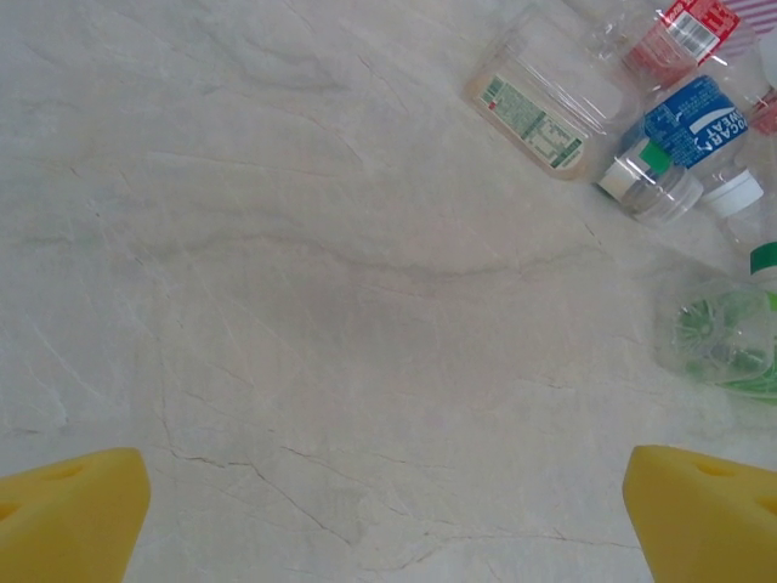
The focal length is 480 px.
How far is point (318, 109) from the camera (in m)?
0.30
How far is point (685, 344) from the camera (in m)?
0.31
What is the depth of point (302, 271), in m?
0.26
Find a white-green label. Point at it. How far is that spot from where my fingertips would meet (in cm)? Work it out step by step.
Where the fingertips would meet: pixel (385, 473), depth ≈ 9.3 cm
White-green label: pixel (551, 139), depth ≈ 30.0 cm
Forward = object depth - fingertip depth = 30.0 - 9.3 = 20.7 cm
Right of the fingertips ≈ 10.7 cm
Down from the fingertips ≈ -13.3 cm
Total distance = √(forward² + right² + down²) = √(20.7² + 10.7² + (-13.3)²) = 26.8 cm
